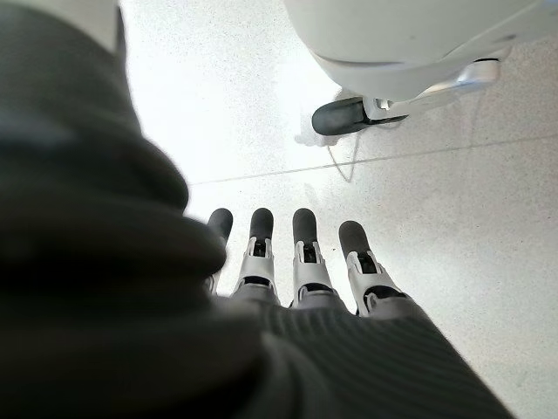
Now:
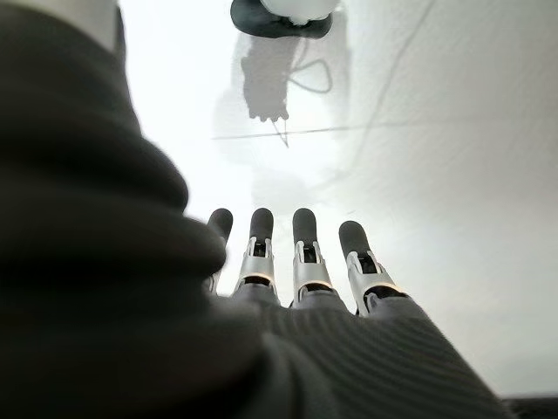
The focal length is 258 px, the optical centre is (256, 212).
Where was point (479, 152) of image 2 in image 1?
[448, 196]
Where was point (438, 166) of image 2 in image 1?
[405, 210]
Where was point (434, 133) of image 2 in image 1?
[396, 177]
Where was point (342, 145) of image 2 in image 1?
[308, 190]
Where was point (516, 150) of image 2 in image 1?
[489, 193]
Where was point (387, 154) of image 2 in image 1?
[352, 199]
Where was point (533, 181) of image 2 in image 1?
[515, 225]
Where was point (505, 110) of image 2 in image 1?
[469, 153]
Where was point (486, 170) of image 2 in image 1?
[458, 214]
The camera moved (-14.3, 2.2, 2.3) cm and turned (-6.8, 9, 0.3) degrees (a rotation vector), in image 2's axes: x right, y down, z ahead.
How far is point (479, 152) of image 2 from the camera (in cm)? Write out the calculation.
Same point in image 1: (448, 196)
Lens distortion: small
With the camera's turn undone = (448, 196) rotated by (6.8, -9, -0.3) degrees = (393, 167)
Shift in x = 393 - 479 = -86 px
Pixels from centre = 393 - 256 = 137 px
Depth = (focal length × move right - pixels from centre × move ahead) / shift = (258 × (-14.3) - 137 × 2.3) / (-86) = (-3689.4 - 315.1) / (-86) = -4004.5 / (-86) = 46.6 cm
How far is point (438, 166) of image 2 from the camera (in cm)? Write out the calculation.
Same point in image 1: (405, 210)
Lens distortion: small
With the camera's turn undone = (405, 210) rotated by (6.8, -9, -0.3) degrees = (356, 180)
Shift in x = 356 - 438 = -82 px
Pixels from centre = 356 - 256 = 100 px
Depth = (focal length × move right - pixels from centre × move ahead) / shift = (258 × (-14.3) - 100 × 2.3) / (-82) = (-3689.4 - 230) / (-82) = -3919.4 / (-82) = 47.8 cm
